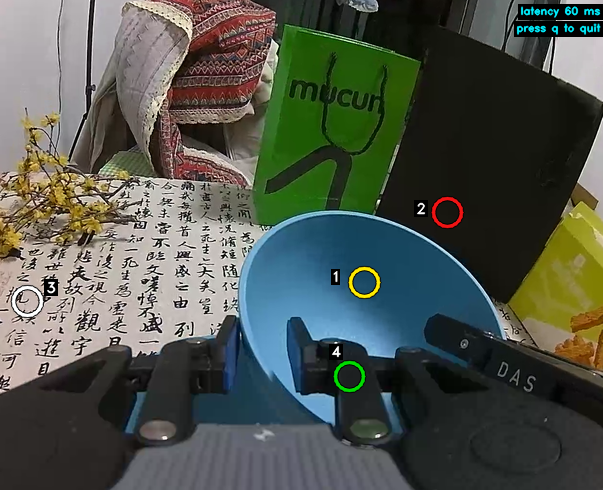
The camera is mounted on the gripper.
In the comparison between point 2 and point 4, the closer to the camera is point 4.
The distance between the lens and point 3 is 31 cm.
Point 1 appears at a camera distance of 25 cm.
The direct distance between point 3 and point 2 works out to 56 cm.
